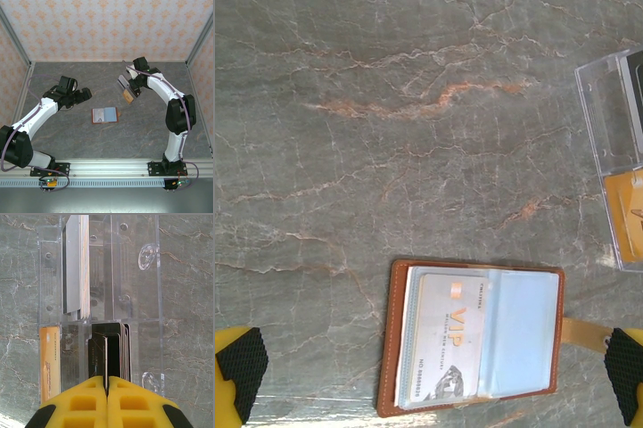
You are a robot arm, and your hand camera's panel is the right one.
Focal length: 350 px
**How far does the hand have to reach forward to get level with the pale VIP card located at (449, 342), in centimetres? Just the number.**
11.3

